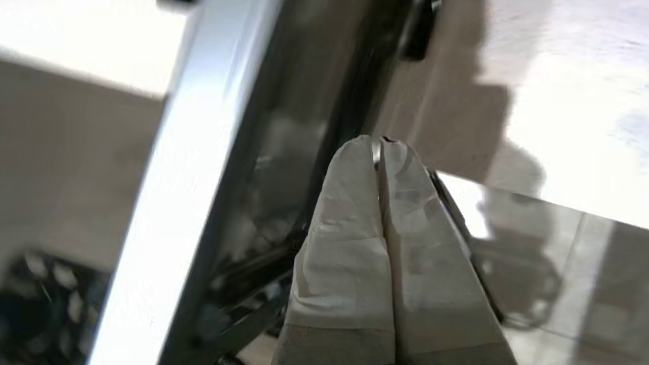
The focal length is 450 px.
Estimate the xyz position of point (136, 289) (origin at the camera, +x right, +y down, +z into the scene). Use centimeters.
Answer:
(-7.7, 4.4, 18.3)

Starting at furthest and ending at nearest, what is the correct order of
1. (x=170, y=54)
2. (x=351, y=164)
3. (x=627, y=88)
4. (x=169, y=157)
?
(x=170, y=54) > (x=627, y=88) > (x=169, y=157) > (x=351, y=164)

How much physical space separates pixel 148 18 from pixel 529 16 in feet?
1.337

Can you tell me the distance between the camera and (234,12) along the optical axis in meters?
0.164

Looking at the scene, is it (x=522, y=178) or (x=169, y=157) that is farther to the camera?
(x=522, y=178)

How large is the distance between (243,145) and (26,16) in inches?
21.97

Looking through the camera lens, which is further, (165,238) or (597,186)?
(597,186)

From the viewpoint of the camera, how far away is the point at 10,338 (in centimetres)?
48.5

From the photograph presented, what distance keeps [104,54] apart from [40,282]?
0.952 feet

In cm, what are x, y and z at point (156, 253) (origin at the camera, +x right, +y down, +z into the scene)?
(-6.8, 2.9, 18.1)

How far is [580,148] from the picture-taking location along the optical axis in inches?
14.90

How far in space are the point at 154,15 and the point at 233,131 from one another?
1.345 ft

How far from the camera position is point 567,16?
0.376 metres

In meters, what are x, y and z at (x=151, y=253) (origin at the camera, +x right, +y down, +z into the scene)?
(-0.070, 0.029, 0.181)

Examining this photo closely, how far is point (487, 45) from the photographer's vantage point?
0.398 metres

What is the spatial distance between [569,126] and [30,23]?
25.06 inches

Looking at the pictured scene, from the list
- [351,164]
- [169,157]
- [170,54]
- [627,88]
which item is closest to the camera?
[351,164]

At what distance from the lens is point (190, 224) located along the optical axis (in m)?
0.177

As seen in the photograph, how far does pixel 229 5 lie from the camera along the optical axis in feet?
0.538

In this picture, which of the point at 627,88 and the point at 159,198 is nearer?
the point at 159,198

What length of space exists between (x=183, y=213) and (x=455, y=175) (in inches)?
11.64

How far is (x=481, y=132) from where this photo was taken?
40.4 centimetres

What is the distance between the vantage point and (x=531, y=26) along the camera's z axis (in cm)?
38.5
